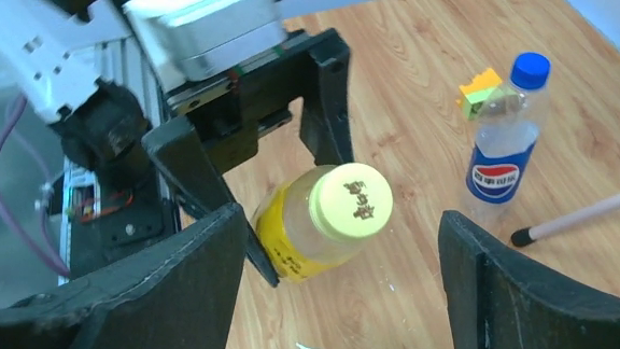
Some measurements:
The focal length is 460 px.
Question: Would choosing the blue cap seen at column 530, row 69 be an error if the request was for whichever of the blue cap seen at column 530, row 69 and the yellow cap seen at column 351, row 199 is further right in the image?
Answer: no

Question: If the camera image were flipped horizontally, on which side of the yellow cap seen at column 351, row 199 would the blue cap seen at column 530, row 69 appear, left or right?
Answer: left

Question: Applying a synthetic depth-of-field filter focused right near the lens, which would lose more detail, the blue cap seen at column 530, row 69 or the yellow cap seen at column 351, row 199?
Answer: the blue cap

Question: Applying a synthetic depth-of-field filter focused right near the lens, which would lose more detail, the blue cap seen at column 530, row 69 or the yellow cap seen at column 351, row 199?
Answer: the blue cap

